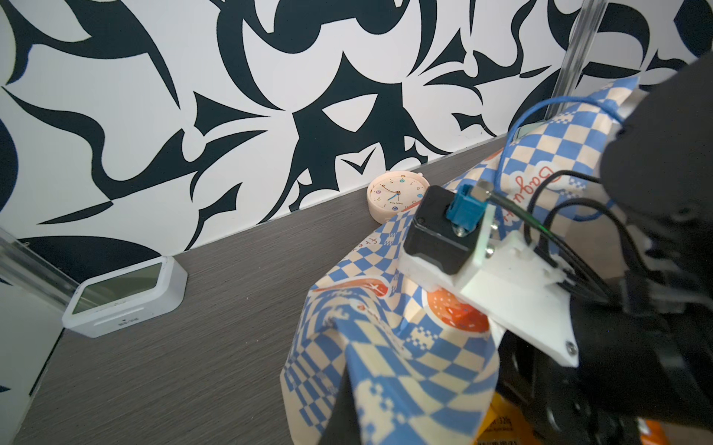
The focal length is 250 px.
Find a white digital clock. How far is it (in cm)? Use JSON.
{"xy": [137, 292], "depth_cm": 36.6}
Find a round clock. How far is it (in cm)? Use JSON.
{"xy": [397, 189], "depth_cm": 49.8}
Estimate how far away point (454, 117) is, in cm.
61.0
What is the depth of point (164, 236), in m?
0.483
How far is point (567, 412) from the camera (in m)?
0.107
